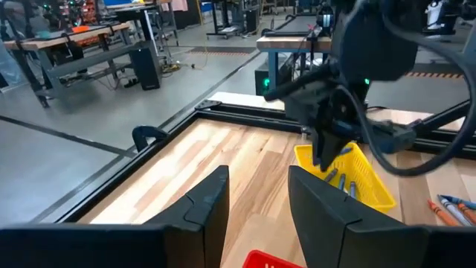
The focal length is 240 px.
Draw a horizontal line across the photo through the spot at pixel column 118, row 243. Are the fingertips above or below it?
above

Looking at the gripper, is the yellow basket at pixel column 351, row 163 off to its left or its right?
right

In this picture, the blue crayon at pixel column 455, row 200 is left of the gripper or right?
right

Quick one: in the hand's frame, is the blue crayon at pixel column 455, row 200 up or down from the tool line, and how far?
17.0 cm down

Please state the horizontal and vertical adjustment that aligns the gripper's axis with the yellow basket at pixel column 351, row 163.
19.4 cm right and 14.2 cm down

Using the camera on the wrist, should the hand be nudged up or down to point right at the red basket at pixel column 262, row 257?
down

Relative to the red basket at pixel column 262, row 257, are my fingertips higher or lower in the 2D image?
higher

